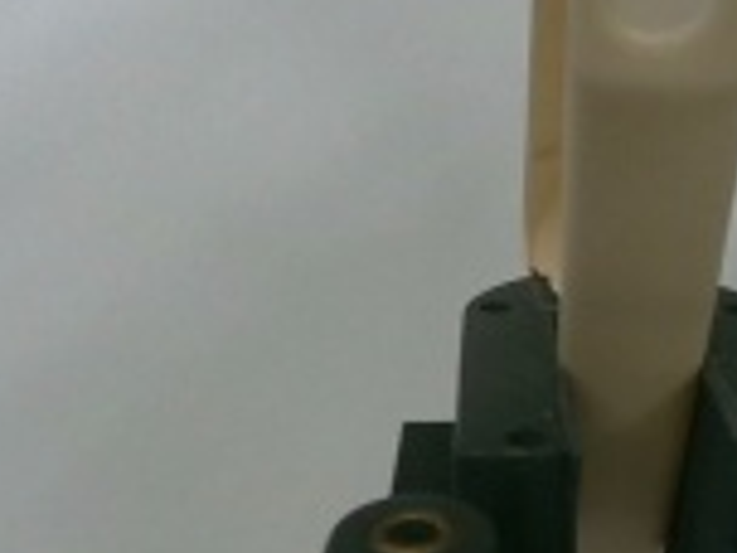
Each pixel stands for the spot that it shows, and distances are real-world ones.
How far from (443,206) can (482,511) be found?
0.15 meters

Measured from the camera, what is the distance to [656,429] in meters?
0.09

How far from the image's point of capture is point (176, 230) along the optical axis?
0.22 meters

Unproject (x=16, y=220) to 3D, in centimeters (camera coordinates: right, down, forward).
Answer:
(-7.0, -1.1, 22.7)

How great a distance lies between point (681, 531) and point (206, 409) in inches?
4.78

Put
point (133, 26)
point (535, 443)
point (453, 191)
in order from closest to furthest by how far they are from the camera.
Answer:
point (535, 443) → point (453, 191) → point (133, 26)

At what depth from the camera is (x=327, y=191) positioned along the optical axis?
22.6 centimetres

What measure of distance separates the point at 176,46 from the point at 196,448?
0.347ft

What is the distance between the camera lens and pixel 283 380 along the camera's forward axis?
0.656 feet

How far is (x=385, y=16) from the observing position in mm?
257

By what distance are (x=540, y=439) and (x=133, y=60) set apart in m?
0.20

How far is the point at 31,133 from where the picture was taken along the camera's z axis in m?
0.24

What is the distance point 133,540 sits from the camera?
0.603 feet

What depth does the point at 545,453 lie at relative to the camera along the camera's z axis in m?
0.08

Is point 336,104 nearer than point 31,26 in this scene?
Yes

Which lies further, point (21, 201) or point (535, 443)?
point (21, 201)

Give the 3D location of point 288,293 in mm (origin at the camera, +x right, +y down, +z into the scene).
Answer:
(-15, 3, 211)

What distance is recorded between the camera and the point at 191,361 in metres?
0.20

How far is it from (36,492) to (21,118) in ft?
0.30

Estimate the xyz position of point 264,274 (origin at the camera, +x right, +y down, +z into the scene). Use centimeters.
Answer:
(-2.0, 0.0, 21.5)

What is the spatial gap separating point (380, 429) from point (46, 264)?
3.03 inches

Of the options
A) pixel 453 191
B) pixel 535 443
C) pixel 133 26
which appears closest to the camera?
pixel 535 443

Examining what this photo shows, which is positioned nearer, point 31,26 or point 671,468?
point 671,468
